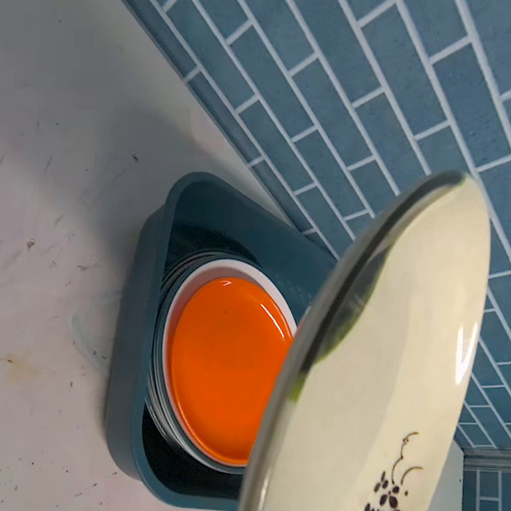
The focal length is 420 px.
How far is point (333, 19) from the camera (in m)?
0.399
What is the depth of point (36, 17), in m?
0.354
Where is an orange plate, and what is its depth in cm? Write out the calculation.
Pixel: (225, 369)
Edges: (188, 439), (248, 278)
Size in the image = √((248 - 188)² + (439 - 278)²) = 172 px
Real size ≈ 14.5 cm
Distance = focal length · real size / size in the image = 420 · 14.5 / 172 = 35.4 cm
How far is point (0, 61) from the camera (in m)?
0.327
